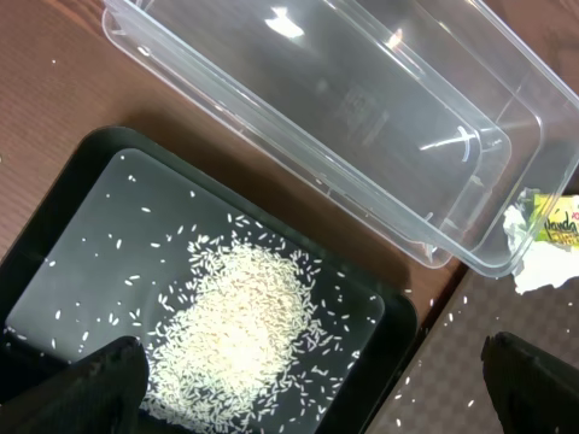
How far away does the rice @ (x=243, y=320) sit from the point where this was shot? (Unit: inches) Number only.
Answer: 12.2
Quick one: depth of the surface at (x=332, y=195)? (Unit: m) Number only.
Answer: 0.319
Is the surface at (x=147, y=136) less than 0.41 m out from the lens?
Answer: yes
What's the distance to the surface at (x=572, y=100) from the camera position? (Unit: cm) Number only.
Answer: 24.1
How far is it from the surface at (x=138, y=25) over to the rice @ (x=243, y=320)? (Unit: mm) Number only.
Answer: 212
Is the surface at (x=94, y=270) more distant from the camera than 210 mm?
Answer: yes
